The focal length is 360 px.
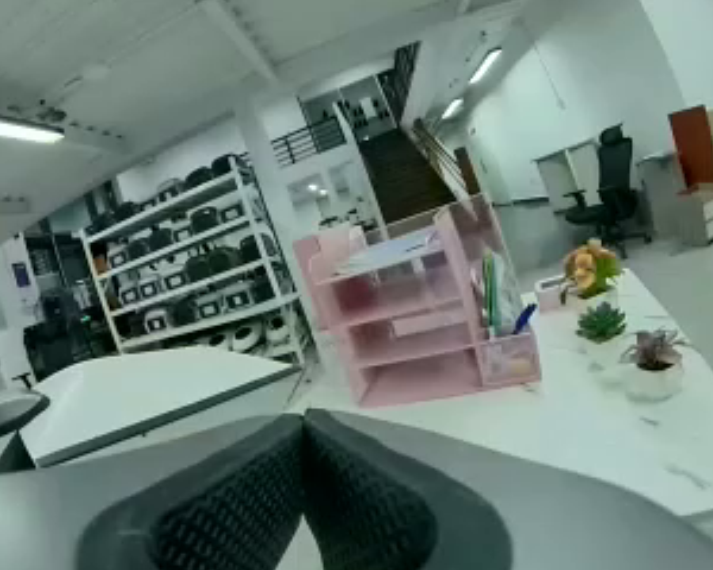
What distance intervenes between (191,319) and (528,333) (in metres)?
3.427

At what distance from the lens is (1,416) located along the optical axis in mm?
150

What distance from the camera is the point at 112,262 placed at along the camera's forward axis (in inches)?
130.87

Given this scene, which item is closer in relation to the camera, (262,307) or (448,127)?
(262,307)

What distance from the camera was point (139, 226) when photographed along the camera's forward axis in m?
3.301

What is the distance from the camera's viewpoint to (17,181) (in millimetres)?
2950

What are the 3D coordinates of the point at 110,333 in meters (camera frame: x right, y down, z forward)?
(-2.781, 0.638, 3.562)

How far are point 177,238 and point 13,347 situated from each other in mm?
3482

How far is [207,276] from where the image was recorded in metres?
3.237

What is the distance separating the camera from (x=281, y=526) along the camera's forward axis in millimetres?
97

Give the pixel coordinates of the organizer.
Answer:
[419,309]

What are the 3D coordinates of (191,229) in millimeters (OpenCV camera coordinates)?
(-1638, -532, 3290)

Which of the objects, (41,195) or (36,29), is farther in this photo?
(41,195)

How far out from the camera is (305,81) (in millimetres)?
3200

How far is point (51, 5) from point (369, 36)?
9.101ft

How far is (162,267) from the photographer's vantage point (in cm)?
343.3

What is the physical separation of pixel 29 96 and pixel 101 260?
189.5cm

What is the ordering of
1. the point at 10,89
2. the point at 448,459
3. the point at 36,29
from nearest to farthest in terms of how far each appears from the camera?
the point at 448,459 < the point at 36,29 < the point at 10,89
